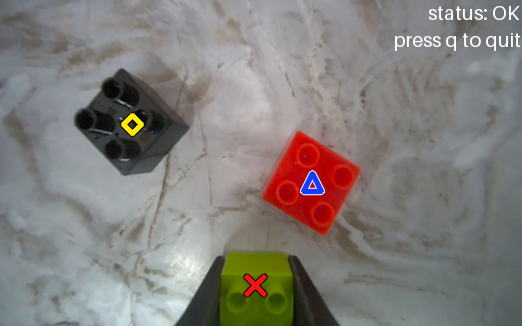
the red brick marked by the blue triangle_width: 3.2 centimetres
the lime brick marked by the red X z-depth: 7.5 centimetres
